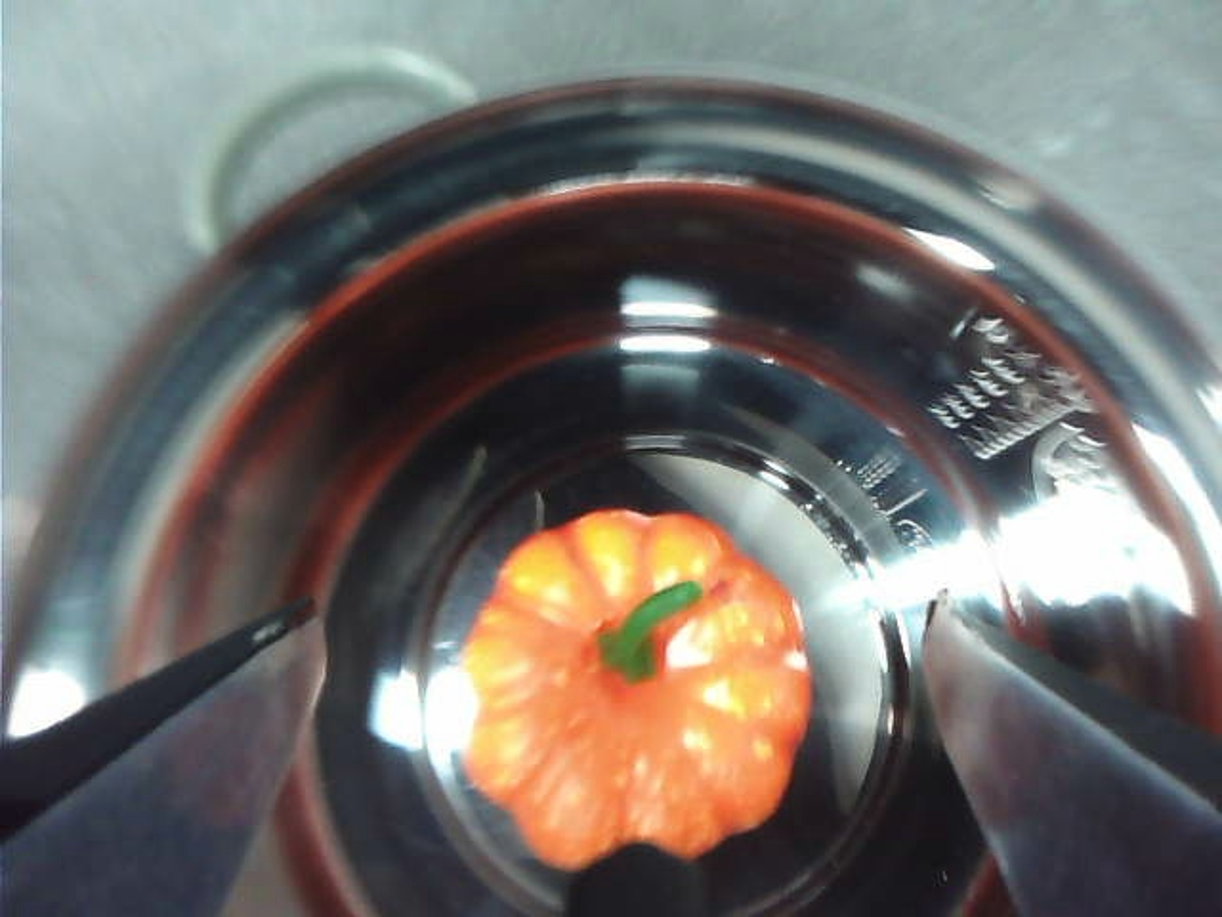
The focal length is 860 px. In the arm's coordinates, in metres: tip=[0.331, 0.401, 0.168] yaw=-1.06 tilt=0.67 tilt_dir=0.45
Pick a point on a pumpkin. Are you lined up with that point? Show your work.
Pumpkin: at (636, 684)
Spot straight below the gripper: (617, 636)
Error right in the image ≈ 0.005 m
Error up in the image ≈ -0.008 m
Image right, in the arm's axes = (cos(yaw), sin(yaw)) = (cos(-1.06), sin(-1.06)) = (0.489, -0.872)
Image up, in the arm's axes = (-sin(yaw), cos(yaw)) = (0.872, 0.489)
Move = error right × image right + error up × image up = 0.005 × (0.489, -0.872) + (-0.008) × (0.872, 0.489) = (-0.005, -0.008) m
Target = tip + move = (0.331, 0.401) + (-0.005, -0.008) = (0.326, 0.393) m
Distance to move = √((-0.005)² + (-0.008)²) = 0.009 m
Lined up (within 0.02 m)? 0.009 < 0.02, so yes
